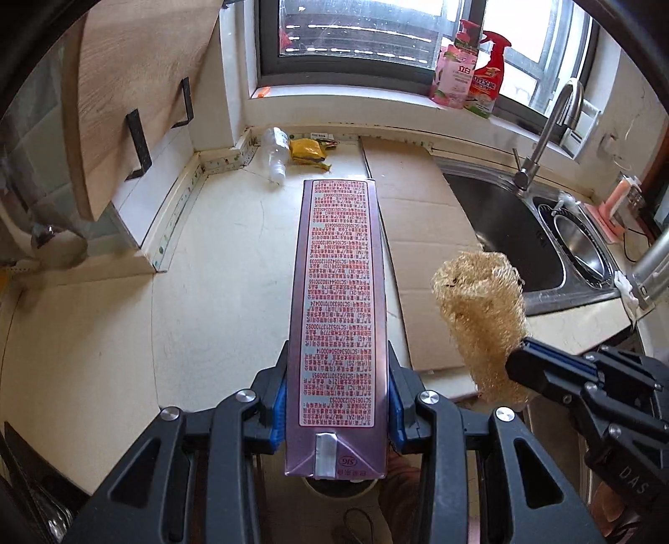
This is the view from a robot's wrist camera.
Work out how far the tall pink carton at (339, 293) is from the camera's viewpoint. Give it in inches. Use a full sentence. Measured from the camera, the tall pink carton at (339, 293) is 3.8 inches away.
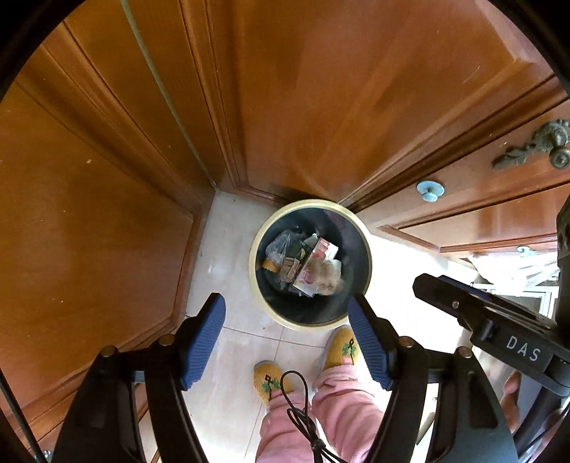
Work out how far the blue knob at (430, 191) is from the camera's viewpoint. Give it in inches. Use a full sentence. Measured from the camera, the blue knob at (430, 191) is 8.5 inches away.
